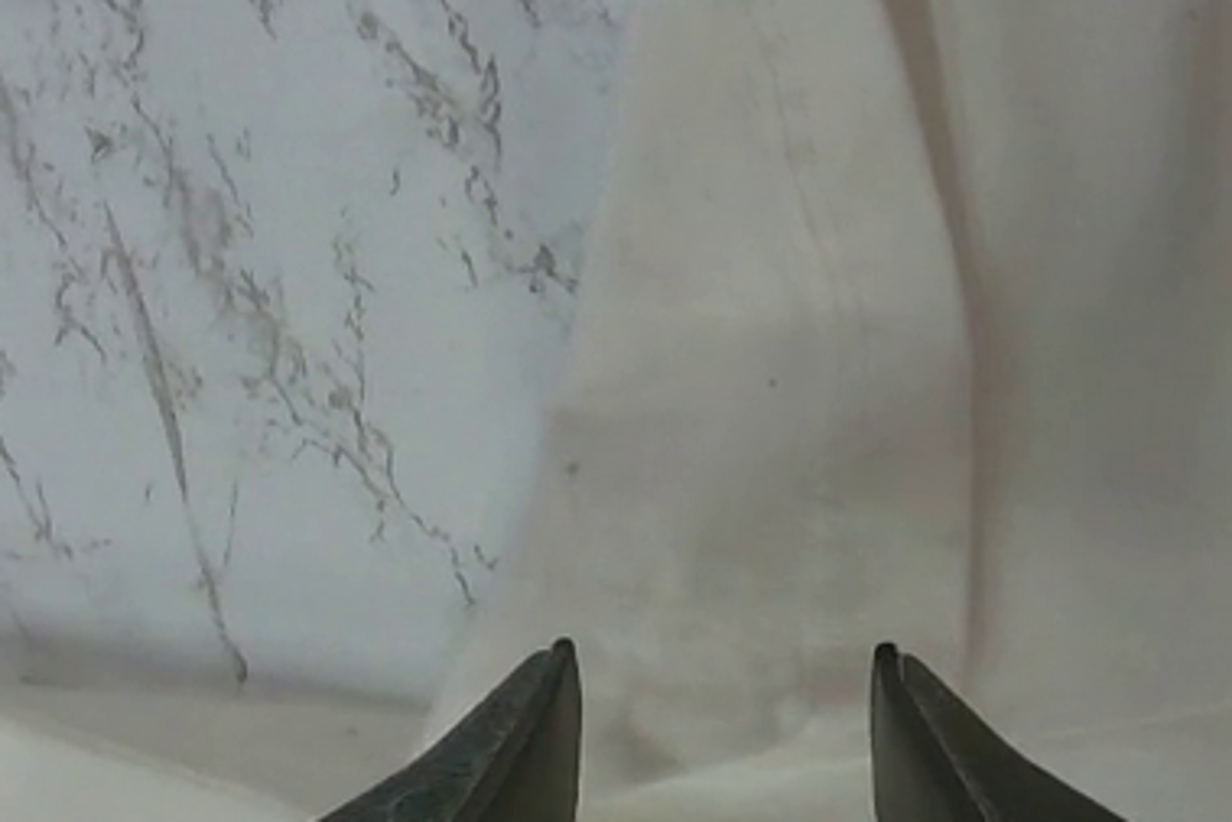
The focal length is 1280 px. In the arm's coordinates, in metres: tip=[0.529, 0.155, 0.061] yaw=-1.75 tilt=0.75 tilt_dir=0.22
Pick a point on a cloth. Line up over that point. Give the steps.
Cloth: pixel (1181, 284)
Spot straight below the gripper: (816, 603)
Error right in the picture ≈ 0.048 m
Error up in the picture ≈ 0.045 m
Picture right, in the arm's axes = (cos(yaw), sin(yaw)) = (cos(-1.75), sin(-1.75)) = (-0.178, -0.984)
Picture up, in the arm's axes = (-sin(yaw), cos(yaw)) = (0.984, -0.178)
Move = error right · picture right + error up · picture up = 0.048 · (-0.178, -0.984) + 0.045 · (0.984, -0.178) = (0.036, -0.055) m
New position = tip + move = (0.529, 0.155) + (0.036, -0.055) = (0.565, 0.100) m
Length of the move = √(0.036² + (-0.055)²) = 0.066 m
Already lined up (within 0.02 m)? 0.066 ≥ 0.02, so no
